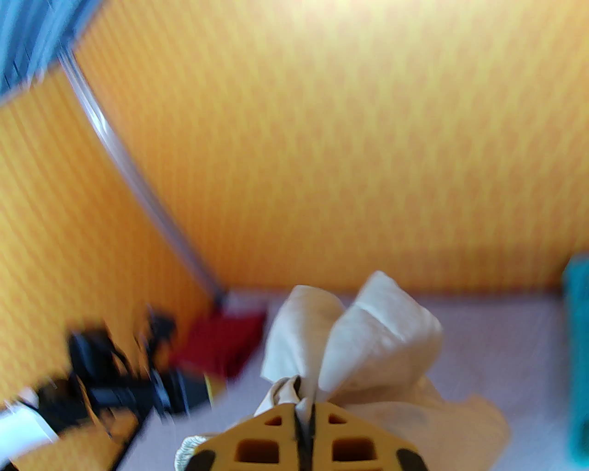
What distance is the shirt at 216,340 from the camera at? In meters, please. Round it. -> 0.77 meters
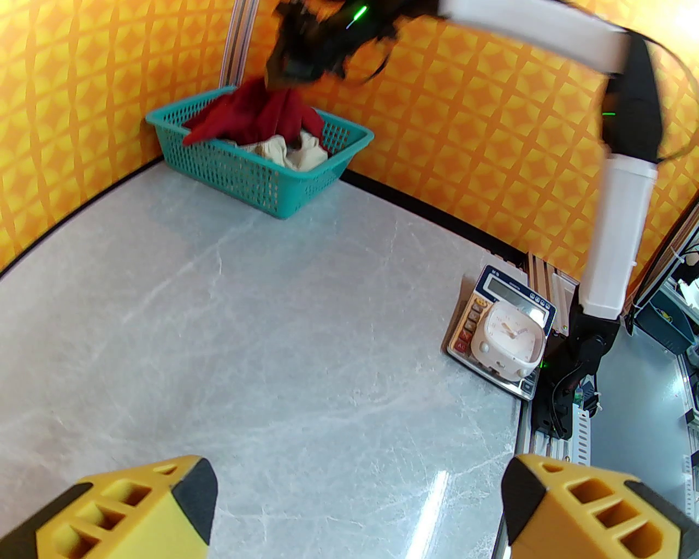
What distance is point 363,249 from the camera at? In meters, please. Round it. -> 0.54 meters
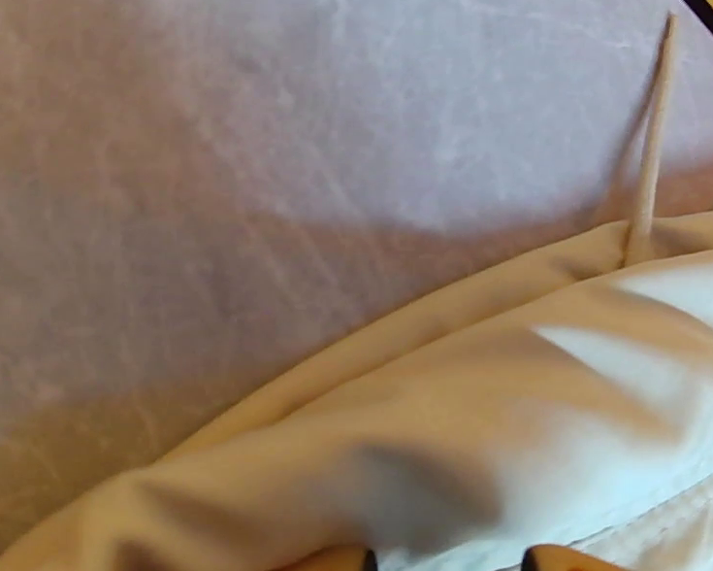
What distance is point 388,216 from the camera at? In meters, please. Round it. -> 0.12 meters
